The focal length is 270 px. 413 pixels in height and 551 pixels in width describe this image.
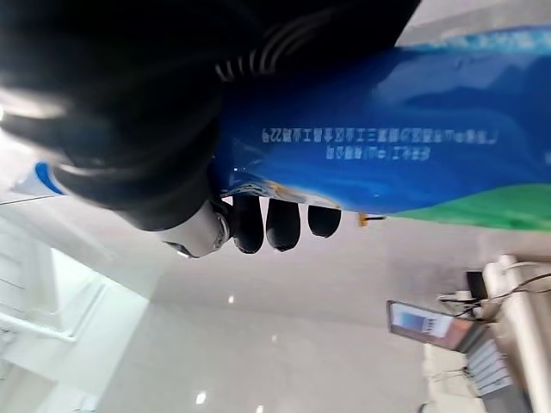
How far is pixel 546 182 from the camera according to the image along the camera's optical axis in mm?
64

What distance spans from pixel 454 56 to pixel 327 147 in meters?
0.036

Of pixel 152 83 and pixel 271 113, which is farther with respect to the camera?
pixel 271 113

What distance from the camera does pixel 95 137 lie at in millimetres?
60

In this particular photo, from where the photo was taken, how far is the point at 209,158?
84mm

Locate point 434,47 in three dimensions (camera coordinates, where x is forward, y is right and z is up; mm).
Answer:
(67, 43, 43)

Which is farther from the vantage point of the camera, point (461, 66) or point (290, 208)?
point (290, 208)

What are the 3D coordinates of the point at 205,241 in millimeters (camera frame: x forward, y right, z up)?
(113, -24, -9)

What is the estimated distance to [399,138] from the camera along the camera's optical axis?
73mm

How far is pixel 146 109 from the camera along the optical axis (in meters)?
0.060

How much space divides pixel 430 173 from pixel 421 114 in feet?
0.053

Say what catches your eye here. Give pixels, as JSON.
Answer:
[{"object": "tube", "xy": [387, 164]}]

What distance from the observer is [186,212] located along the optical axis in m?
0.094

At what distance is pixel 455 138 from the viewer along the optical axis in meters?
0.068

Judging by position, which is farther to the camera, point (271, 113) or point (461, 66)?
point (271, 113)

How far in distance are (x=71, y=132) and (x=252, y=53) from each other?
2.01 inches

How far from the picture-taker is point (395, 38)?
0.234 feet
